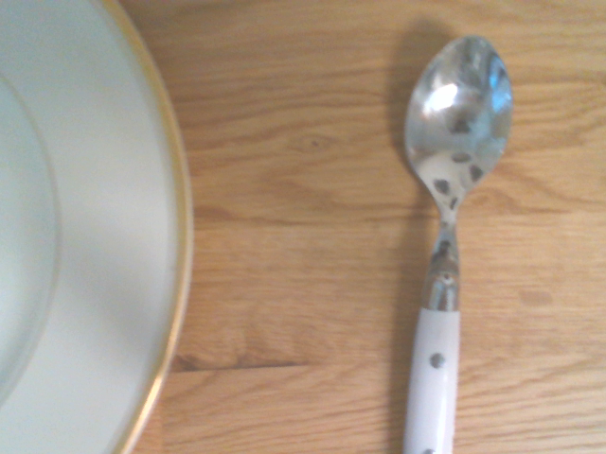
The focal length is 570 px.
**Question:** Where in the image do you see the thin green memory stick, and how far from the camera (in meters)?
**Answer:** thin green memory stick not found

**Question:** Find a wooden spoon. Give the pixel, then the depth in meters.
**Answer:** not in the image

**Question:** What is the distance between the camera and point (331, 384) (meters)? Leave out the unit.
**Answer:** 0.194

